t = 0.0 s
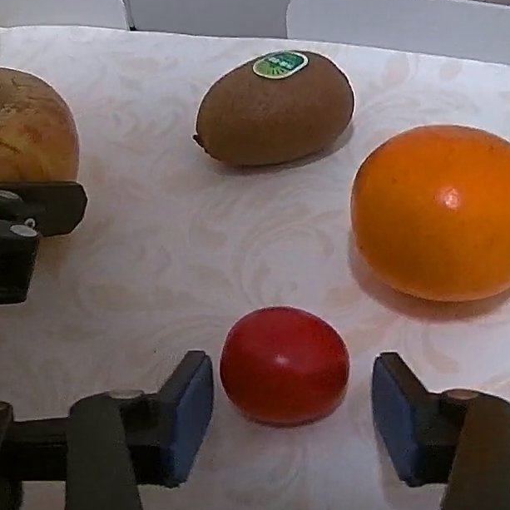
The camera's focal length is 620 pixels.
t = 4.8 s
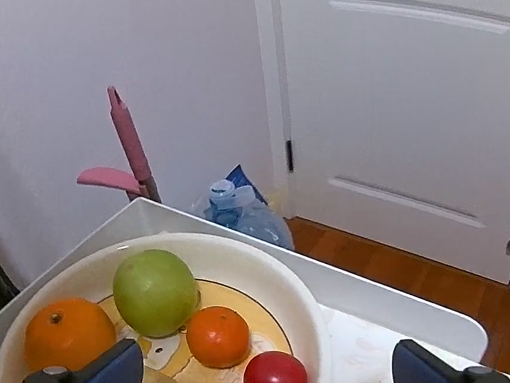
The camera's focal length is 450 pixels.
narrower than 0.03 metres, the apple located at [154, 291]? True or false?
False
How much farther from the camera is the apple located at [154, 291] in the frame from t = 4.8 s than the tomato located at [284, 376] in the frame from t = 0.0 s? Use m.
0.102
